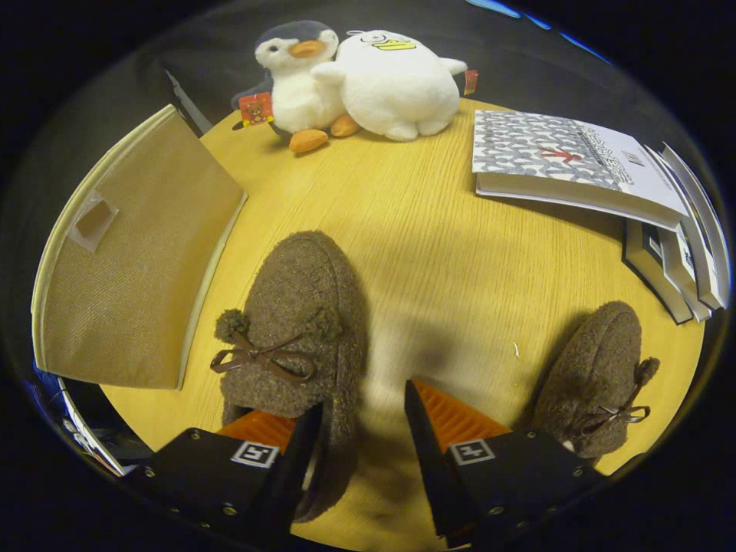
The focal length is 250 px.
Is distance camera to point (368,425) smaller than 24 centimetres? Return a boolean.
True
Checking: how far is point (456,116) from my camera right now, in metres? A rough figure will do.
I'd say 0.28 metres.
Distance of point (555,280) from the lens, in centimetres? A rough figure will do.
Roughly 17 centimetres from the viewpoint.
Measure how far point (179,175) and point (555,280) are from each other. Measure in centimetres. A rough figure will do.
Straight line: 35 centimetres.
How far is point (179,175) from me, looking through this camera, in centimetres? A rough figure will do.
Point (179,175) sits about 16 centimetres away.
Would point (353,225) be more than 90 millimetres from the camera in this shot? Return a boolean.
True
